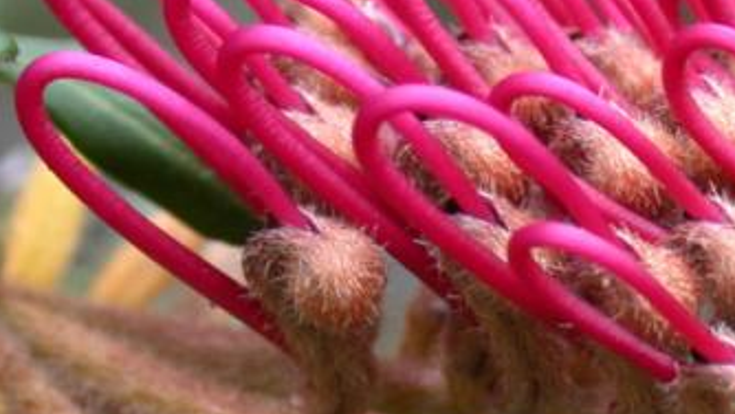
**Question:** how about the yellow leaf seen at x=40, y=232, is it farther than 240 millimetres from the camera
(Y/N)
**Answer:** N

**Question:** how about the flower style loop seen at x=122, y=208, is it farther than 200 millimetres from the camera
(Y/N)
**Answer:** N

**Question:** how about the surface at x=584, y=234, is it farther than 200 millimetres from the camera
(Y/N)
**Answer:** N

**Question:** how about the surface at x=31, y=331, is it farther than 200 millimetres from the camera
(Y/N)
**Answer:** N

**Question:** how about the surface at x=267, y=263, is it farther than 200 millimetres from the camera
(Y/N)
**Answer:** N

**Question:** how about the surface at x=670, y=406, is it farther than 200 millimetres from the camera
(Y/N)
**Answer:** N

